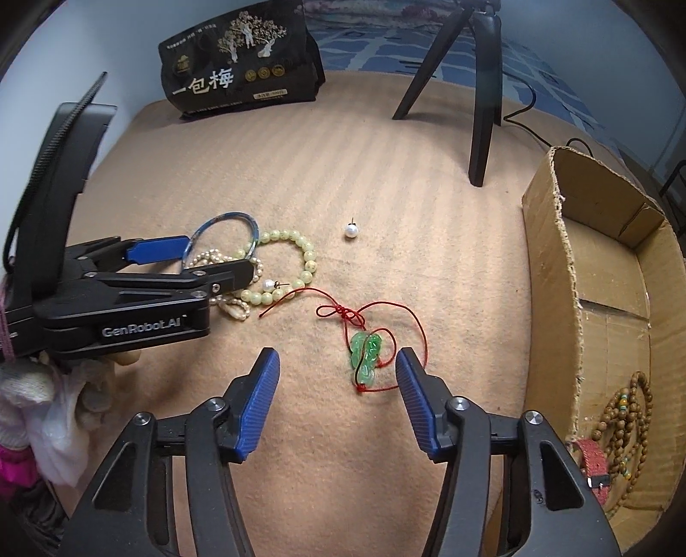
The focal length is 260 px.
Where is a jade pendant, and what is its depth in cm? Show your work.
Position in the image: (372, 348)
Endpoints: (350, 358), (376, 360)
Span in the image = √((376 - 350)² + (360 - 358)²) = 26 px
Real span ≈ 1.4 cm
Distance = focal length · real span / span in the image = 260 · 1.4 / 26 = 14.0 cm
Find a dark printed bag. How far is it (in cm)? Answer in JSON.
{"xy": [251, 70], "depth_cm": 23.5}
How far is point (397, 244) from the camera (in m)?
0.167
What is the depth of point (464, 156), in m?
0.202
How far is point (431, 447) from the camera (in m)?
0.063
